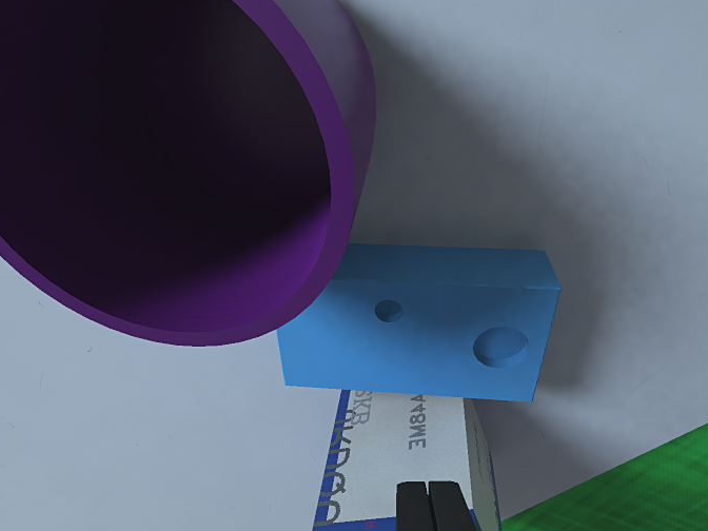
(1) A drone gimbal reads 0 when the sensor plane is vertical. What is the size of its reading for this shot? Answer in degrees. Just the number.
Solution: 58
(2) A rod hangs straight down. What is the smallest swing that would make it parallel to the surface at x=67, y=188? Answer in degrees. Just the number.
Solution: 1
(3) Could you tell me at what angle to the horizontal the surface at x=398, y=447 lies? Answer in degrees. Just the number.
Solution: 90
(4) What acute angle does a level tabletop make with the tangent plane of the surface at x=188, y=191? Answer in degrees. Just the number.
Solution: 86
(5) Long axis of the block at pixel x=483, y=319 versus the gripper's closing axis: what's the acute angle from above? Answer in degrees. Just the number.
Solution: 0
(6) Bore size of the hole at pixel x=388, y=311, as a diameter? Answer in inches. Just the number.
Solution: 0.3
